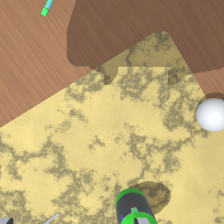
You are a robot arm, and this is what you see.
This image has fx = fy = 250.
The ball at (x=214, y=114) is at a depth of 30.1cm.
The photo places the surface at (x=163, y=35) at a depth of 33.1cm.
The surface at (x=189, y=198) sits 34.8cm from the camera.
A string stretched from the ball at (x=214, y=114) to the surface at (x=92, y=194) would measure 18.7cm.
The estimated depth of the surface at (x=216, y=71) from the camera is 33.9cm.
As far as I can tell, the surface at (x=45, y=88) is 32.8cm from the camera.
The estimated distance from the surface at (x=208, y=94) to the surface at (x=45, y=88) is 21.5cm.
